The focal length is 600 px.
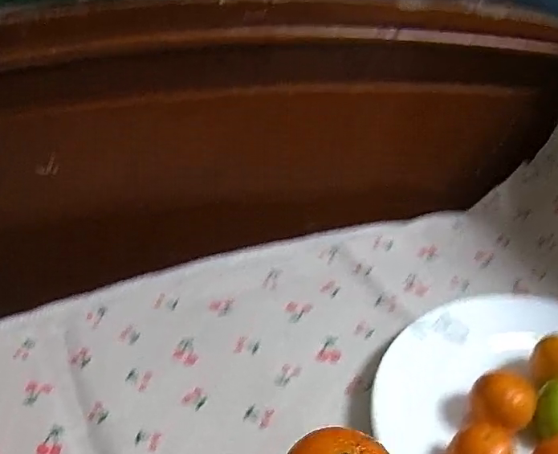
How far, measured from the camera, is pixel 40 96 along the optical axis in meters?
0.333

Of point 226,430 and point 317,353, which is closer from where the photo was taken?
point 226,430

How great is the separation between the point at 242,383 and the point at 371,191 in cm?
20.2

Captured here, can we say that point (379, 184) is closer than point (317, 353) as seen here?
No

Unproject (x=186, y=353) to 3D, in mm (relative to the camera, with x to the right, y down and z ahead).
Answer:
(-49, 65, 309)

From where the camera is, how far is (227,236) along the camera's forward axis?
1.399ft

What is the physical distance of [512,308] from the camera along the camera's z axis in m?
0.340

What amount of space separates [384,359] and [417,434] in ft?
0.153

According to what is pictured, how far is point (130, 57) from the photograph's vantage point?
339 millimetres

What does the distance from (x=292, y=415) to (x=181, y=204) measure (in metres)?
0.178

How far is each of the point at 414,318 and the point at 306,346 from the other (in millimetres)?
72

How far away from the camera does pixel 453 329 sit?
322 mm

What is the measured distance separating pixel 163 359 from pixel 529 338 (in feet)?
0.685

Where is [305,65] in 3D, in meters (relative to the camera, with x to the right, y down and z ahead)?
(0.015, -0.104, 0.374)

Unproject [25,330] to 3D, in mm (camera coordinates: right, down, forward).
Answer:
(-145, 53, 316)

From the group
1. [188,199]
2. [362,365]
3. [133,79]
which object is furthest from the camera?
[188,199]

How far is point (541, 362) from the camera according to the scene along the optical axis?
0.285 m

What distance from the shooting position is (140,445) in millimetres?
257

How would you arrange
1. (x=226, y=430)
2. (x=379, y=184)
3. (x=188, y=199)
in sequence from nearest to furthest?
(x=226, y=430) < (x=188, y=199) < (x=379, y=184)

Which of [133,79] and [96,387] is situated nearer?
[96,387]

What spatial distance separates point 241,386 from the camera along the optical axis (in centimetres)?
29.2

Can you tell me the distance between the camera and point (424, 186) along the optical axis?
45.3 cm

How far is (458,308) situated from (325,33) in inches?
7.18
